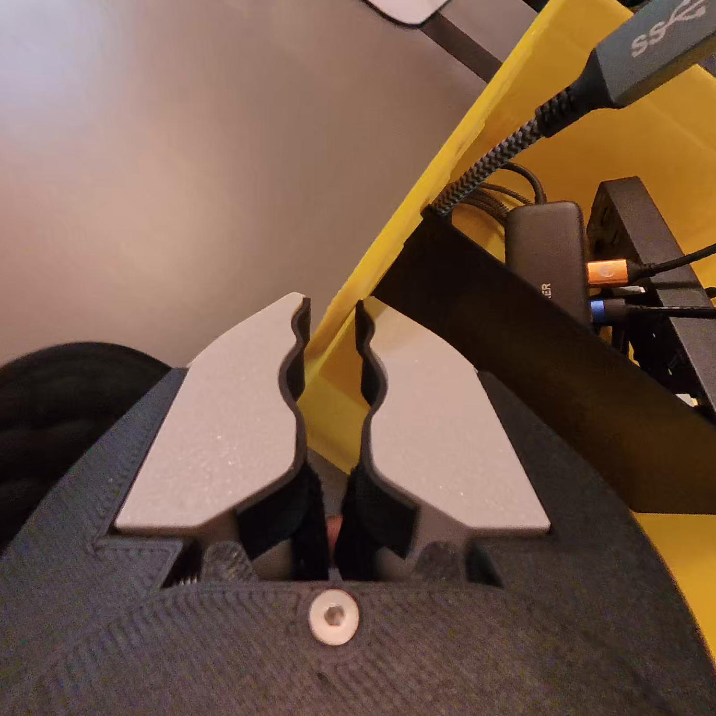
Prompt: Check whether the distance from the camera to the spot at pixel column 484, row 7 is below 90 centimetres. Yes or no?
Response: yes

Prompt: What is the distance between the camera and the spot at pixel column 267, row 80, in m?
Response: That's 0.249 metres.

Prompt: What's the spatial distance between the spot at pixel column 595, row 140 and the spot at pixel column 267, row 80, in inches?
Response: About 8.7 inches.

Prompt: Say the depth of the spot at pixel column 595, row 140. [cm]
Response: Somewhere near 28.3 centimetres.

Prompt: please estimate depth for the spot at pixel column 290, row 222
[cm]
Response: It's roughly 22.0 centimetres from the lens.

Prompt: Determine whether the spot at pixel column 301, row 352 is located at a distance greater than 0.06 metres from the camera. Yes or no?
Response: yes

